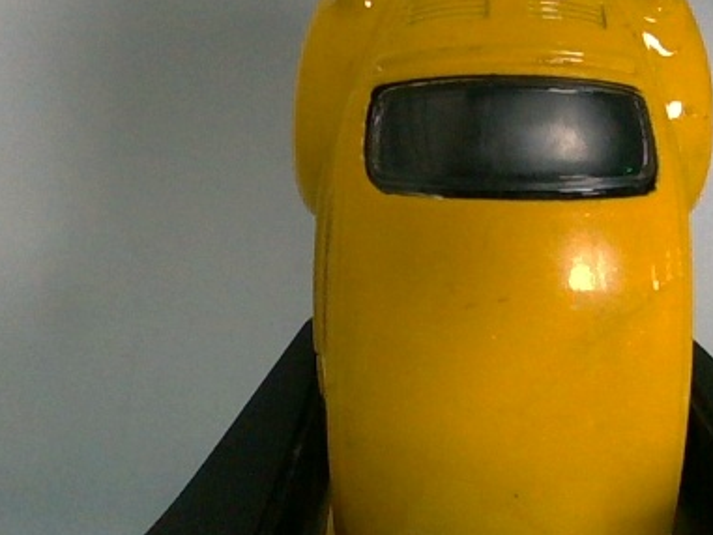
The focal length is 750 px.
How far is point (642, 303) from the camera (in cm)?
6.8
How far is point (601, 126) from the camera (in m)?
0.07
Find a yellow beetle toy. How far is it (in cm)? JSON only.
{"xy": [506, 86], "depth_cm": 6.9}
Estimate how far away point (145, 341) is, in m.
0.22
